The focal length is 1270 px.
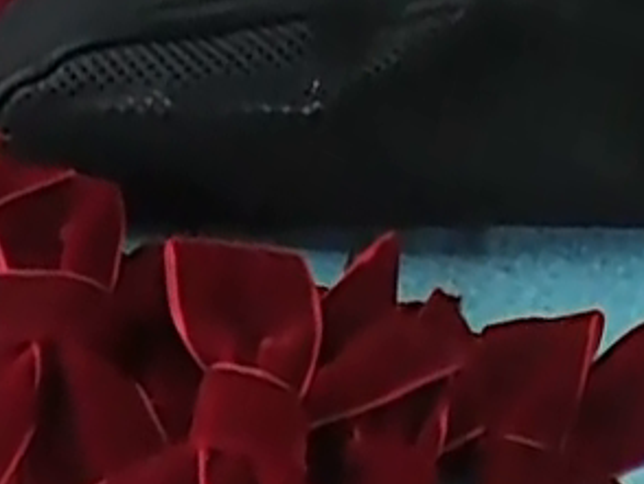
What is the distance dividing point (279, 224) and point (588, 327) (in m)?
0.112

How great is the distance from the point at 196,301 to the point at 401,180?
0.095m

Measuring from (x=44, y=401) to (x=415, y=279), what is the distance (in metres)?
0.149

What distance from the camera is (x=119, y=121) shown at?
1.310 feet

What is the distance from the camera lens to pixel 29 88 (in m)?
0.401

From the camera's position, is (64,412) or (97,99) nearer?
(64,412)

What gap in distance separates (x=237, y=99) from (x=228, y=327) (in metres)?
0.090

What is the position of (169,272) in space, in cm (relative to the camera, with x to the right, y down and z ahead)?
(-4.0, 0.8, 34.0)

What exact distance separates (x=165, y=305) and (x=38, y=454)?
55mm

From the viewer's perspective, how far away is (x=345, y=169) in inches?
15.75

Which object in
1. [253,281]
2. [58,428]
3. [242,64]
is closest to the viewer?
[58,428]

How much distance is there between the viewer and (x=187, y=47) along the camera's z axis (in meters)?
0.394

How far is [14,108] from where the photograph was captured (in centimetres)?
40.3

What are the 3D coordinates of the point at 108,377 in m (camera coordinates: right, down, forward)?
(-0.053, 0.034, 0.318)

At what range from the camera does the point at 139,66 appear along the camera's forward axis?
394 millimetres

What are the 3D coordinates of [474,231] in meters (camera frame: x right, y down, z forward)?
(0.050, -0.004, 0.414)

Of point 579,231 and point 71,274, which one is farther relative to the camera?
point 579,231

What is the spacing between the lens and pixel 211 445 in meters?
0.304

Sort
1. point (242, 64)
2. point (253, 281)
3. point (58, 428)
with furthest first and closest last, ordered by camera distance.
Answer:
point (242, 64)
point (253, 281)
point (58, 428)

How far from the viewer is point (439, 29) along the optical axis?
0.382 meters

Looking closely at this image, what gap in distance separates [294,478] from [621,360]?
4.65 inches

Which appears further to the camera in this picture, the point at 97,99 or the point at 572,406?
the point at 97,99

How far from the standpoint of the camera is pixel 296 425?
1.037ft
